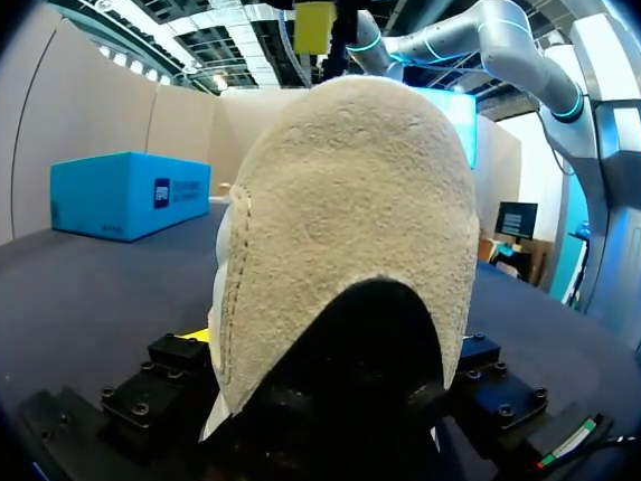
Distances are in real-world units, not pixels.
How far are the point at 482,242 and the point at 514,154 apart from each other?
162.6cm

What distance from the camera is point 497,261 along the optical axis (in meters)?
1.85

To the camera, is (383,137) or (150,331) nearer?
(383,137)

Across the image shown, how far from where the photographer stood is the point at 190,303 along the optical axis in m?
0.17

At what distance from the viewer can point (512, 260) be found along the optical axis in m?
1.72

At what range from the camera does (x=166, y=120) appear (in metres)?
1.83

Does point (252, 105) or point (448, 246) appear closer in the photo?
point (448, 246)

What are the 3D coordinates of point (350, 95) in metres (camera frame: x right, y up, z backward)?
(0.009, 0.042, -0.060)

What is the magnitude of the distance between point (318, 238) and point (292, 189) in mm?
15

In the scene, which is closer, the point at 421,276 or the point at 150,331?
the point at 421,276

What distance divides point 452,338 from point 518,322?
20.0cm

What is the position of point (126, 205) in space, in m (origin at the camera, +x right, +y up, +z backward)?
(-0.297, 0.051, -0.269)

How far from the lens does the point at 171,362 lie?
69 mm

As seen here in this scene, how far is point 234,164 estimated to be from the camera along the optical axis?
91.34 inches

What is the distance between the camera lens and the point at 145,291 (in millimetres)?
170

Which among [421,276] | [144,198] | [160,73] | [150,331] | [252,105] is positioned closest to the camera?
[421,276]

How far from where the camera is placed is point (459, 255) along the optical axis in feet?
0.20

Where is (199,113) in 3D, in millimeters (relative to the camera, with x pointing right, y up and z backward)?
(-1350, 1393, -2099)

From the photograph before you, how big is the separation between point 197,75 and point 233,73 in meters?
0.93

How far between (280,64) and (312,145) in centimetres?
609.7

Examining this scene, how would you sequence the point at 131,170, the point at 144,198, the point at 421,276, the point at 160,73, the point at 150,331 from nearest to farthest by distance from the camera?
the point at 421,276, the point at 150,331, the point at 131,170, the point at 144,198, the point at 160,73

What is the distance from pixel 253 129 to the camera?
2229 mm

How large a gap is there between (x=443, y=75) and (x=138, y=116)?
523.9cm
